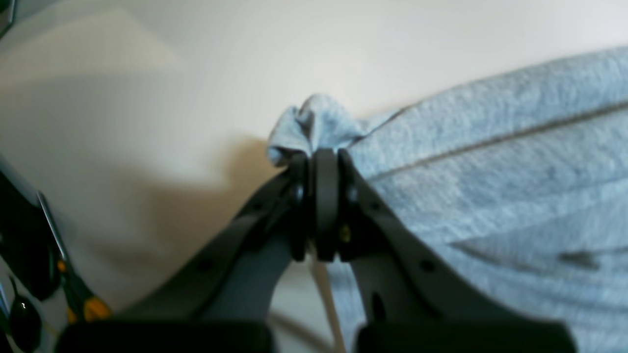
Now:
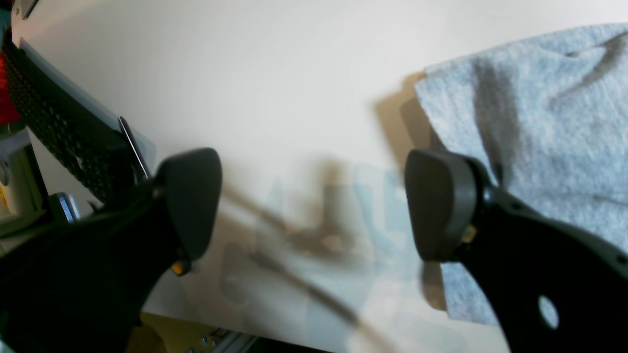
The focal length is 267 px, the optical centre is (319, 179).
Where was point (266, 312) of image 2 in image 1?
out of view
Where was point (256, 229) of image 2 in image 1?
hidden
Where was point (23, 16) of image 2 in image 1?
out of view
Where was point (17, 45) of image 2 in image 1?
out of view
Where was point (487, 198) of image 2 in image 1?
on the gripper
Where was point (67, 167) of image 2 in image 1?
out of view
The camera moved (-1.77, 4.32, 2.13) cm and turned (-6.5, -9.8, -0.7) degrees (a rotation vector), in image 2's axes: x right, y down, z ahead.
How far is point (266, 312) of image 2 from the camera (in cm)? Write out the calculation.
In image 1: out of view, so can't triangulate
Depth by eye ≈ 31.2 cm
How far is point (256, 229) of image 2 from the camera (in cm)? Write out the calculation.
In image 1: hidden, so can't triangulate
Depth by eye ≈ 28.4 cm
